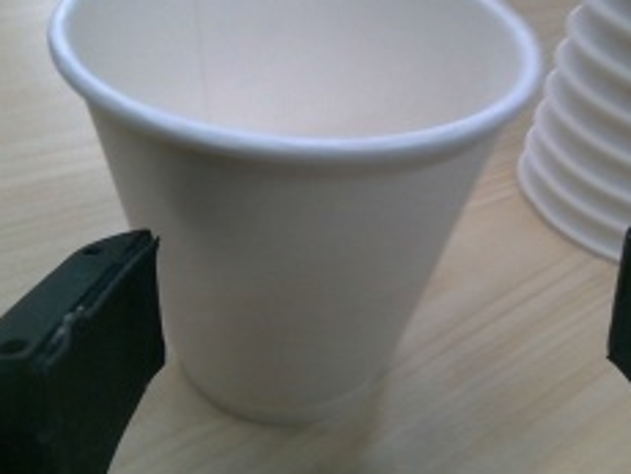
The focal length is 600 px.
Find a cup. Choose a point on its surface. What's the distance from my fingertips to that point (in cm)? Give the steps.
Where the fingertips would meet: pixel (380, 264), depth ~ 11.4 cm
Cup: pixel (303, 75), depth ~ 15.6 cm
Forward = object depth - fingertip depth = 15.6 - 11.4 = 4.2 cm
Right of the fingertips ~ -1.7 cm
Down from the fingertips ~ -4.7 cm
Straight-line distance = sqrt(forward**2 + right**2 + down**2) = sqrt(4.2**2 + (-1.7)**2 + (-4.7)**2) = 6.5 cm
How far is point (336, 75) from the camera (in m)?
0.155
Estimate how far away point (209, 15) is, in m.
0.138
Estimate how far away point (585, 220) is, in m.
0.207
